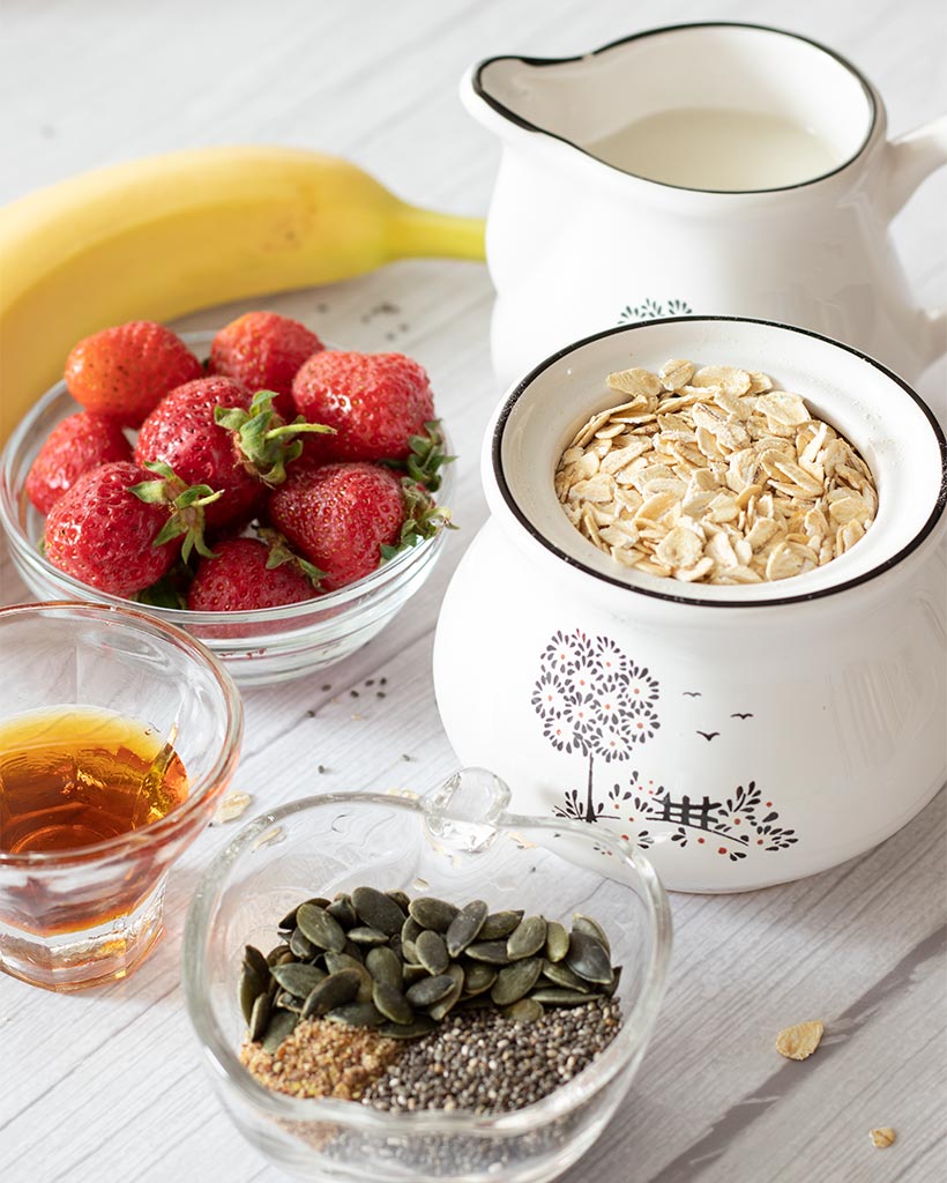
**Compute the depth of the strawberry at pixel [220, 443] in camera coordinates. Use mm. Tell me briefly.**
About 462 millimetres.

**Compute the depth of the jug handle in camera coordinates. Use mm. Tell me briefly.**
About 496 millimetres.

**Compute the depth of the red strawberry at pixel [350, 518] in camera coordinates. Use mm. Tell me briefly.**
About 460 millimetres.

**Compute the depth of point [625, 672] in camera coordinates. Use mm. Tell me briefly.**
About 408 millimetres.

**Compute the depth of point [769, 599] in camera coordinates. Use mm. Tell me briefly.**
About 391 millimetres.

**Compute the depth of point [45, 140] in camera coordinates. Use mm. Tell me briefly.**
About 631 millimetres.

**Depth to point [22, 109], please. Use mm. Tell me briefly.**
Around 643 millimetres.

